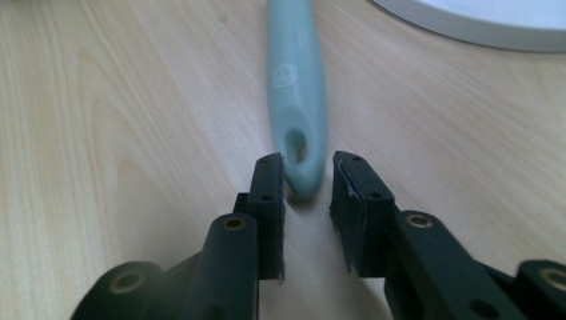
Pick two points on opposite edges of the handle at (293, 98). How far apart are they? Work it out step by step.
Real size ~ 2.4 cm
Endpoints: (268, 99), (324, 97)
Size in pixels = sqrt((324 - 268)**2 + (99 - 97)**2) = 56 px
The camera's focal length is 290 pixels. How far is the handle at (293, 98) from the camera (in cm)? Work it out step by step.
Distance from the camera = focal length * real size / size in pixels = 290 * 2.4 / 56 = 12.4 cm
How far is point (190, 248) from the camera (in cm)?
10.9
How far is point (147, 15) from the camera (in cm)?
17.7
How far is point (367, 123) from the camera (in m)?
0.13
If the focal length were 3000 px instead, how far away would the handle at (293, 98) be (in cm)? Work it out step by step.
Distance from the camera = focal length * real size / size in pixels = 3000 * 2.4 / 56 = 128.6 cm
